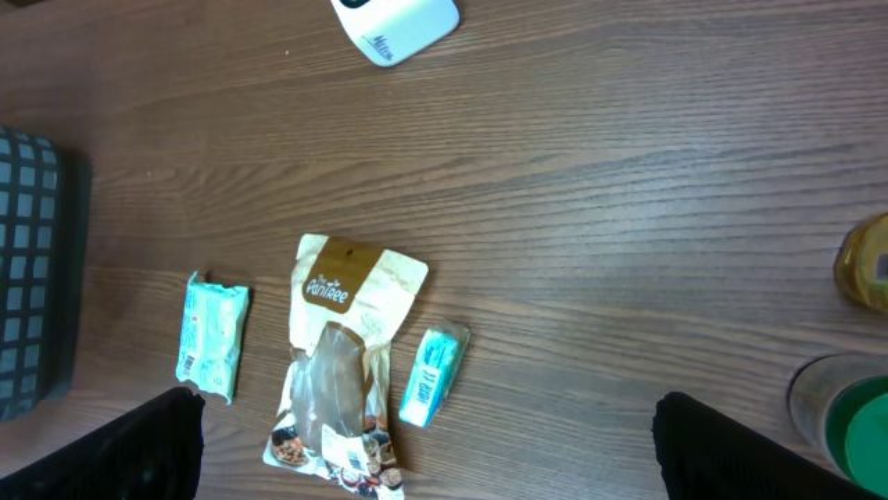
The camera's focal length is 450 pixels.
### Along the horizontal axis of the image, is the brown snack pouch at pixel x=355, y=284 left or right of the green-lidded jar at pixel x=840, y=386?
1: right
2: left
2

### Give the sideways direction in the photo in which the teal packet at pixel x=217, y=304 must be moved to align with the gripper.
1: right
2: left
1

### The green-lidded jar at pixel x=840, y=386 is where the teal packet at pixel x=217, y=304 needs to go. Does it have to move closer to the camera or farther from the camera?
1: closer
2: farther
1

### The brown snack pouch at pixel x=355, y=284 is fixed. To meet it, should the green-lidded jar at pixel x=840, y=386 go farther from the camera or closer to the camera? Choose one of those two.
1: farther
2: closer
1

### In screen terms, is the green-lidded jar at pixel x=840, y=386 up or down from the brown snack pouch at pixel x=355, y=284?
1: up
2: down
2

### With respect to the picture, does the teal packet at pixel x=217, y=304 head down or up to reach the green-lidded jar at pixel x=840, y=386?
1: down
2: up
1

